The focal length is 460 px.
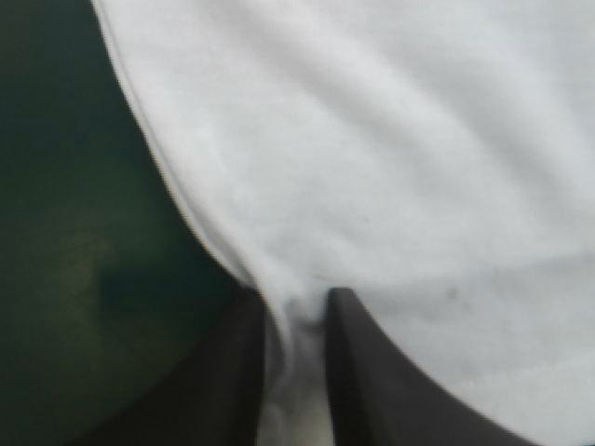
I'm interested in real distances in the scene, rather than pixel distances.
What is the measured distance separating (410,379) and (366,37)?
0.082m

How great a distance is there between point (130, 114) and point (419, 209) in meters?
0.075

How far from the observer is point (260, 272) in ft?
0.381

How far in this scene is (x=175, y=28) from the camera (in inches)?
4.35

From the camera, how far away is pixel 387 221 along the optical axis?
0.386ft

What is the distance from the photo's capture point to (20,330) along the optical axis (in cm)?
11.2

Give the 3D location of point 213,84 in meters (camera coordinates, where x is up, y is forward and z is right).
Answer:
(0.035, 0.114, -0.021)

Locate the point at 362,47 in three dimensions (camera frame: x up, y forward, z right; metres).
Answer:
(0.045, 0.116, 0.017)

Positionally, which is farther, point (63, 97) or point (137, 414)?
point (63, 97)

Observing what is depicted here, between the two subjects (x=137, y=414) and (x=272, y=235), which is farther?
(x=272, y=235)

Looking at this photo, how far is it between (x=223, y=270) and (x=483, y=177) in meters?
0.071

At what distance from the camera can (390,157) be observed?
0.117 metres

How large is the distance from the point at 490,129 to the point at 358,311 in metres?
0.059

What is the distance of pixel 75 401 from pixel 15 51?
0.274 ft

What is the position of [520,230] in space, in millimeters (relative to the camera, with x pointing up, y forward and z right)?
(-2, 120, 57)

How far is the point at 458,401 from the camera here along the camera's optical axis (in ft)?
0.237

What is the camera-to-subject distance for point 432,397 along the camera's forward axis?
0.073m

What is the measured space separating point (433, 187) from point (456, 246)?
0.016 metres

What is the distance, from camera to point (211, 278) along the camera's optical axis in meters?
0.115

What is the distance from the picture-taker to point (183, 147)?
0.366ft
